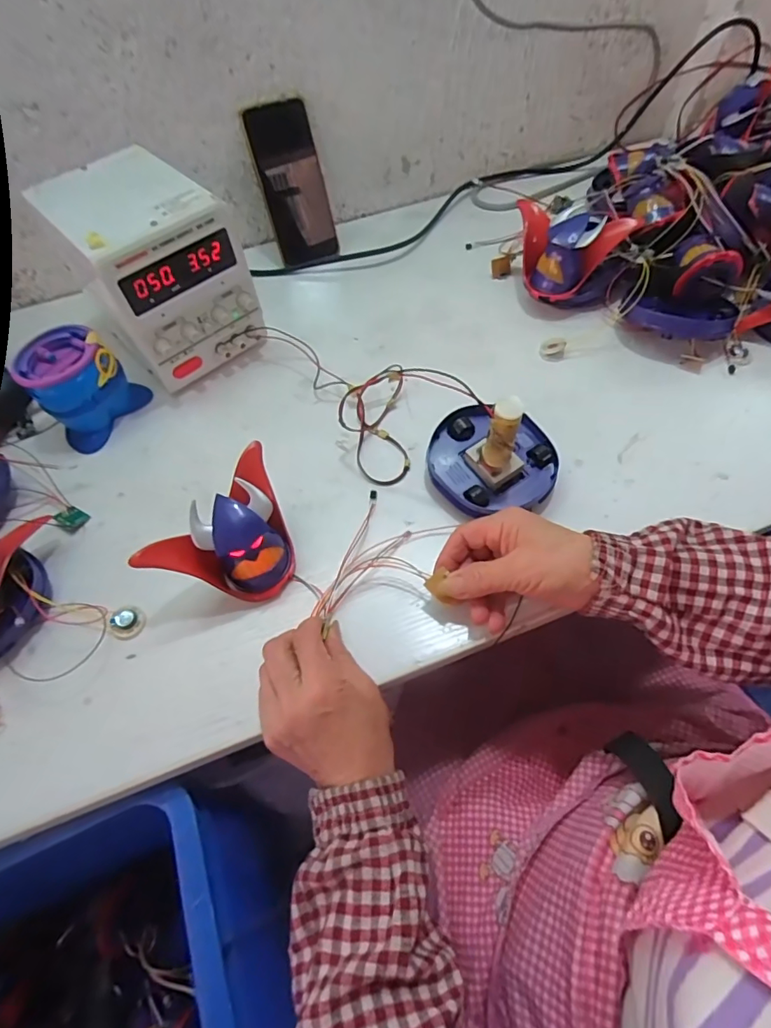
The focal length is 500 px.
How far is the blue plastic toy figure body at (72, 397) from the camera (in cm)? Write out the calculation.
Endpoints: (22, 347), (109, 438)
Physical span ~ 12.4 cm
Span in pixels = sqrt((109 - 22)**2 + (438 - 347)**2) = 126 px
Depth = focal length * physical span / span in pixels = 500 * 12.4 / 126 = 49.2 cm
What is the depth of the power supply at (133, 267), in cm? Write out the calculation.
Endpoints: (92, 162), (241, 355)
Physical span ~ 24.9 cm
Span in pixels = sqrt((241 - 92)**2 + (355 - 162)**2) = 244 px
Depth = focal length * physical span / span in pixels = 500 * 24.9 / 244 = 51.0 cm
